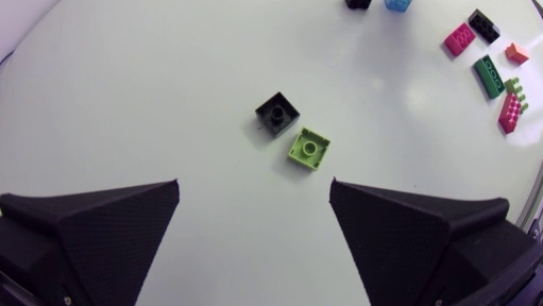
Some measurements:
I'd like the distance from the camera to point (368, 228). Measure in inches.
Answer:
Roughly 3.2in from the viewpoint.
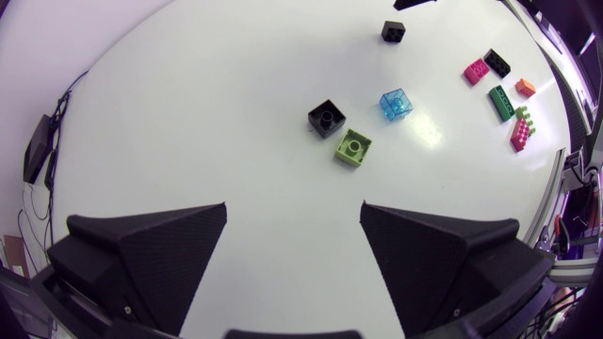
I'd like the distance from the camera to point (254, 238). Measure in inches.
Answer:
Roughly 8.9in from the viewpoint.
